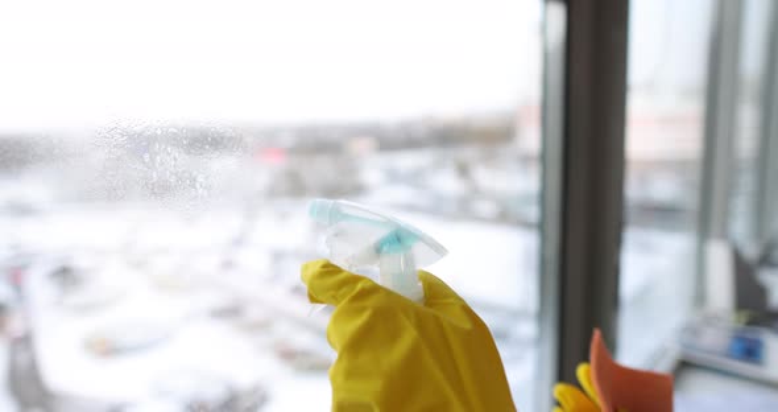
Who's farther from the camera here, the white spray bottle or the spot at pixel 347,50? -> Comparing the white spray bottle with the spot at pixel 347,50, the object at greater depth is the spot at pixel 347,50.
If I drew a straight line from the spot at pixel 331,16 to the white spray bottle near 376,244, how long would it be? -> In the real scene, the spot at pixel 331,16 and the white spray bottle near 376,244 are separated by 258 millimeters, point to point.
Is the spot at pixel 309,61 more than 250 millimeters from where the picture was taken? -> Yes
